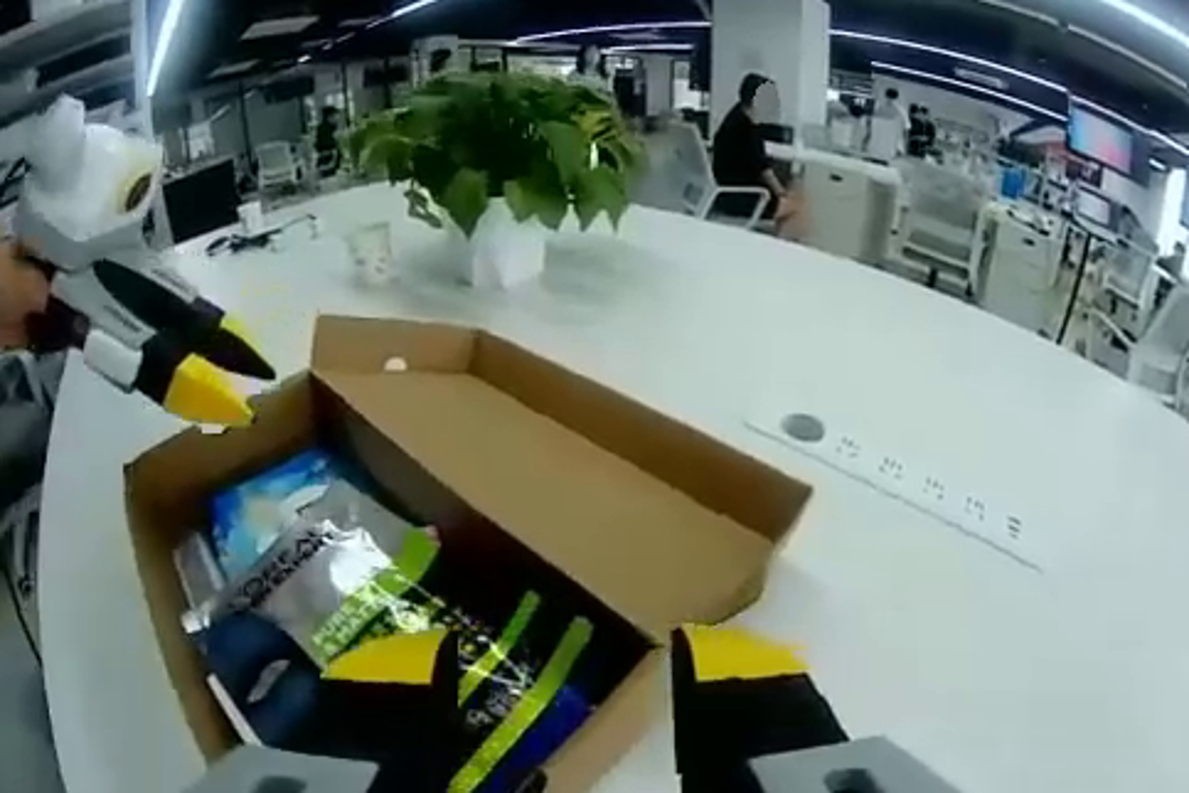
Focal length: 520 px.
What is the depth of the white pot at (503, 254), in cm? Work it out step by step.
True size ≈ 12.9 cm
Edge pixels: (457, 253), (548, 232)
Size in pixels = √((548 - 457)² + (253 - 232)²) = 93 px
Distance = focal length · true size / size in pixels = 520 · 12.9 / 93 = 72.1 cm
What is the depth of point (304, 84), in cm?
505.5
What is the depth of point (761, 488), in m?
0.291
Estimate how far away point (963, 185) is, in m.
1.958
